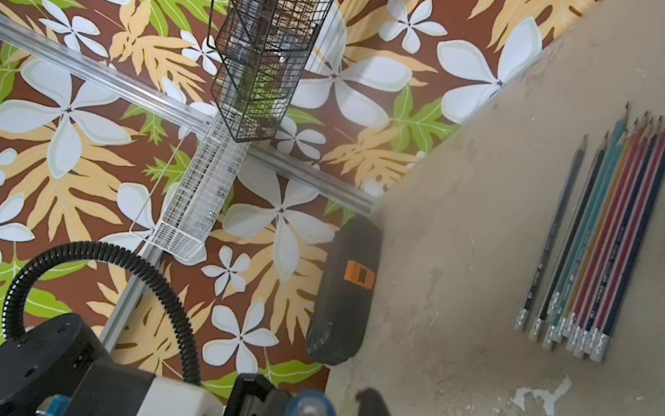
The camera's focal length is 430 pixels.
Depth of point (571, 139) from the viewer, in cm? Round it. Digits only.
44
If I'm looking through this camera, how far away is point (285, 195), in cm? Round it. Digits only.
103
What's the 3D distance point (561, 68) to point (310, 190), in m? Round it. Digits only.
0.65
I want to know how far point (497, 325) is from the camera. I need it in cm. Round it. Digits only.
45
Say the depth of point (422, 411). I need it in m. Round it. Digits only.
0.53
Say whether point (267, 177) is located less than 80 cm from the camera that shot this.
nope
